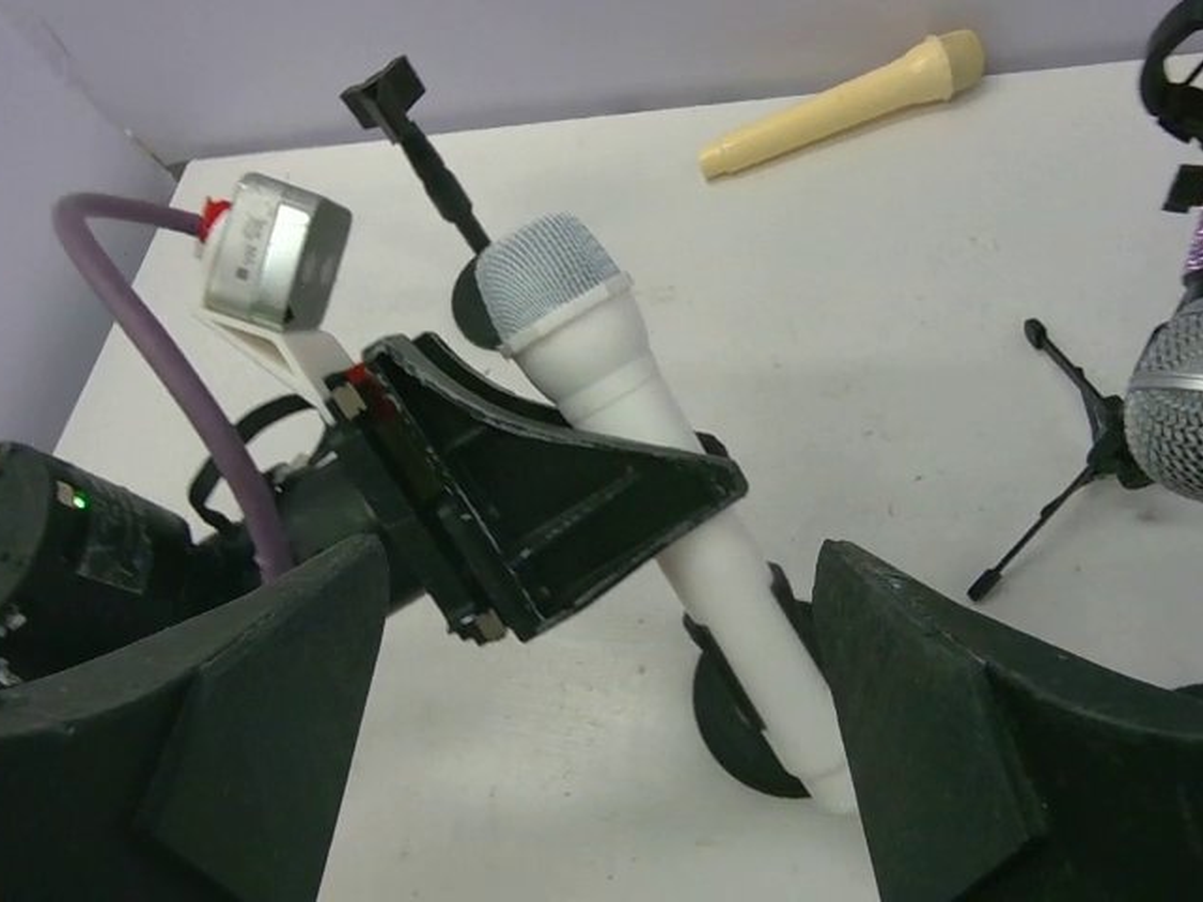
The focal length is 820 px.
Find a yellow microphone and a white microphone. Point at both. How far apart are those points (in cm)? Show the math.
Yellow microphone: pixel (938, 70), depth: about 63.0 cm
White microphone: pixel (557, 290), depth: about 25.7 cm
Gap in the image plane: about 36.5 cm
Depth gap = 63.0 - 25.7 = 37.3 cm
Distance = sqrt(gap in the image plane^2 + depth gap^2) = sqrt(36.5^2 + 37.3^2) = 52.2 cm
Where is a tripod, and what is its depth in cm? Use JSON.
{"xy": [1109, 461], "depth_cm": 46.6}
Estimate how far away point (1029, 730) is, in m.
0.073
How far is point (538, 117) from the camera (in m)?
0.801
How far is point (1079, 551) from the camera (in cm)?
49.0
